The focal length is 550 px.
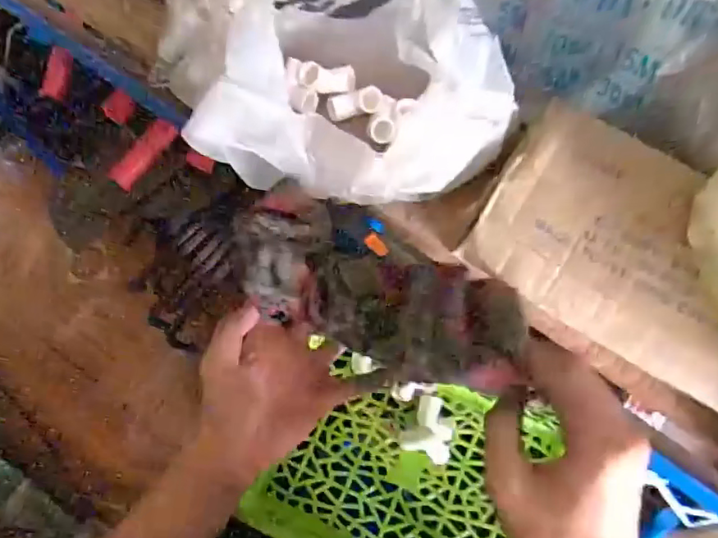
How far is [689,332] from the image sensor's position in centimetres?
39.0

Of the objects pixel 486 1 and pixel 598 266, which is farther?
pixel 486 1

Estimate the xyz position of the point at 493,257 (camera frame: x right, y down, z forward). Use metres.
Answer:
(0.090, -0.005, 0.398)

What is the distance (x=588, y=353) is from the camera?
1.476 feet

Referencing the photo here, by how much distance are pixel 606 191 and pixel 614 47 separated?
3.74 inches

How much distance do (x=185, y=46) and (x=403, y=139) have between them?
216 mm

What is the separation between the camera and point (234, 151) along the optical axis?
1.238ft

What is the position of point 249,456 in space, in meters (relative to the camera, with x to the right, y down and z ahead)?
(-0.084, 0.144, 0.399)

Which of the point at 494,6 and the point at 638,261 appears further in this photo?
the point at 494,6

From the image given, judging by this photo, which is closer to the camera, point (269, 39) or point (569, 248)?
point (569, 248)

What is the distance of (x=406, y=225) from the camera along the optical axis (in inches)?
18.76

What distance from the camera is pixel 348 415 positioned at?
545mm

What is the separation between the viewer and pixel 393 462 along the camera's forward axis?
0.53 meters

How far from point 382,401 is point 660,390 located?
0.766 feet

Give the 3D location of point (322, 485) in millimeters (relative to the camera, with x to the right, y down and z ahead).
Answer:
(-36, 214, 518)

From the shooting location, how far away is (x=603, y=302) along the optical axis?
1.304 feet

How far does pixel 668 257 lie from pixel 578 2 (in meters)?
0.18

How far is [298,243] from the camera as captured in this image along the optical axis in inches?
15.01

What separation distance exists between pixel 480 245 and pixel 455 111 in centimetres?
9.0

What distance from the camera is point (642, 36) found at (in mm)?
409

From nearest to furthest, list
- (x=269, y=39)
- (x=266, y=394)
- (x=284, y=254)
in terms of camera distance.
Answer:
(x=284, y=254)
(x=266, y=394)
(x=269, y=39)

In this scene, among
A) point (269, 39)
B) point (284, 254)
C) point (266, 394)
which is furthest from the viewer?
point (269, 39)

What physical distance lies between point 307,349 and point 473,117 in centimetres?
20.6
